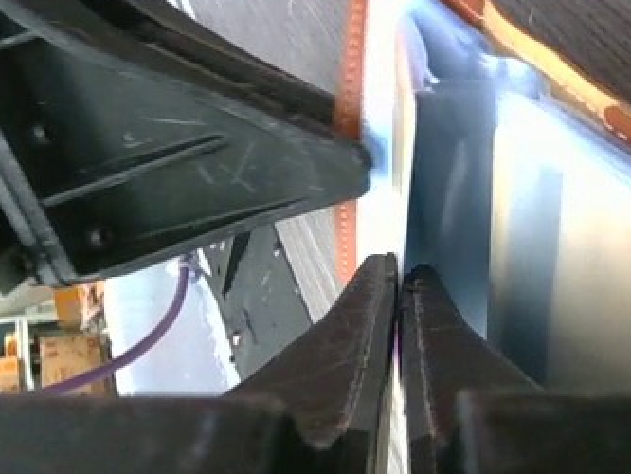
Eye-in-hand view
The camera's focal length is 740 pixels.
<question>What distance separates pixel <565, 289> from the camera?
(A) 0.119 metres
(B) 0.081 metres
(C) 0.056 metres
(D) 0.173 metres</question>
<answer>(A) 0.119 metres</answer>
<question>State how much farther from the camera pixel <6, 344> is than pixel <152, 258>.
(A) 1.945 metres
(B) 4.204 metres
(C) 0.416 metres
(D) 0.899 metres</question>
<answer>(B) 4.204 metres</answer>
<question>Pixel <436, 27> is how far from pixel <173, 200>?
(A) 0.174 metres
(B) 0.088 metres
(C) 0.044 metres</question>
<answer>(B) 0.088 metres</answer>
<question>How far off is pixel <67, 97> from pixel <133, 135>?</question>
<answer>0.018 metres</answer>
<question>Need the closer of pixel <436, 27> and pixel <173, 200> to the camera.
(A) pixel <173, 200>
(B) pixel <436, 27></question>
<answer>(B) pixel <436, 27></answer>
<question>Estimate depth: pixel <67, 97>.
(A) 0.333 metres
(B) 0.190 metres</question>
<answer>(B) 0.190 metres</answer>
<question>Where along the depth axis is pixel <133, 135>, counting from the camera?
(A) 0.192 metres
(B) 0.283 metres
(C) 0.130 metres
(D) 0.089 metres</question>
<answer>(A) 0.192 metres</answer>
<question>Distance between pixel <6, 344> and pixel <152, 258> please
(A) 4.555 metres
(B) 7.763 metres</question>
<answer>(A) 4.555 metres</answer>
